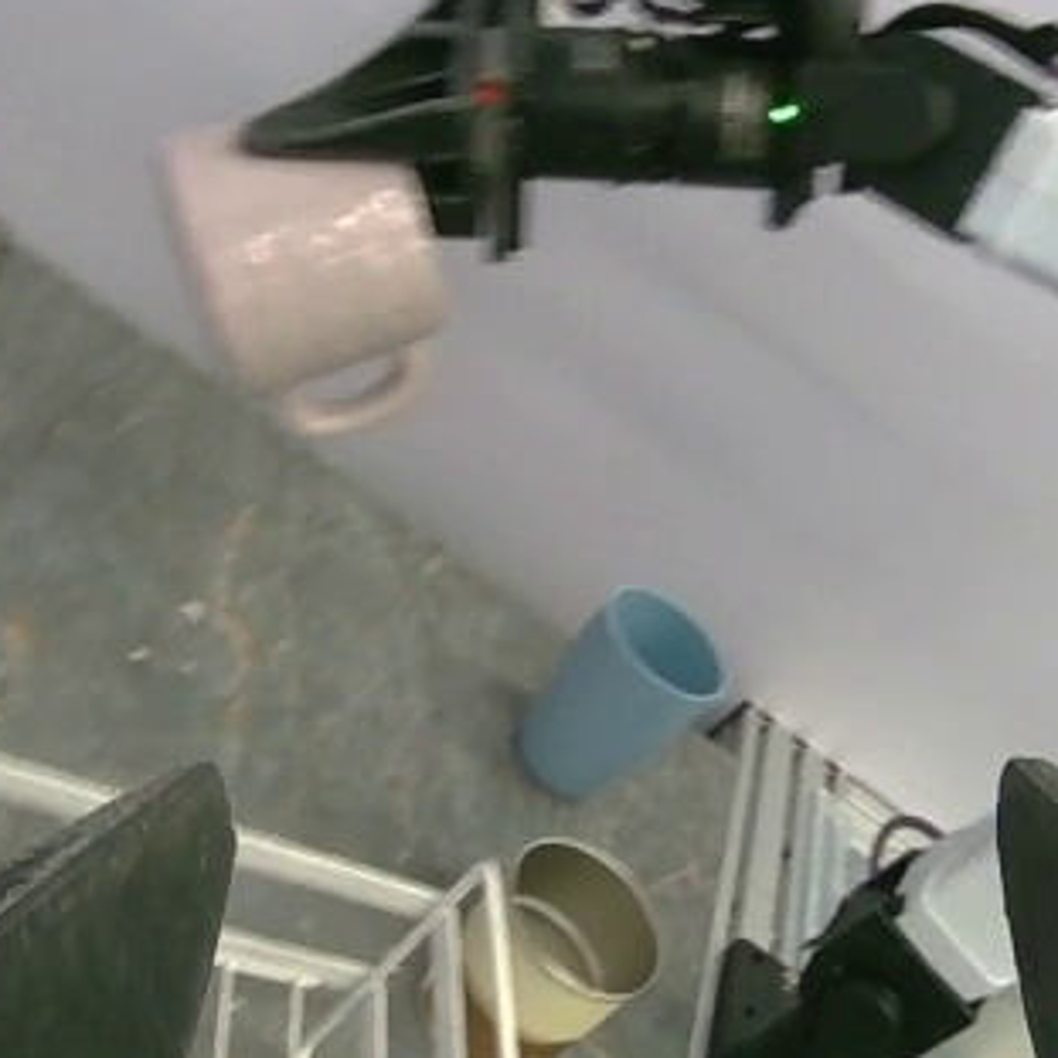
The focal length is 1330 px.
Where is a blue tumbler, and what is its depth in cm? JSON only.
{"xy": [641, 678], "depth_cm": 66.5}
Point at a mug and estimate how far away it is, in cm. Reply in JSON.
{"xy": [314, 253], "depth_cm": 47.1}
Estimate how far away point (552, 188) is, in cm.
75.9
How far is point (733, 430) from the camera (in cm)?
81.5
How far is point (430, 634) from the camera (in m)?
0.756
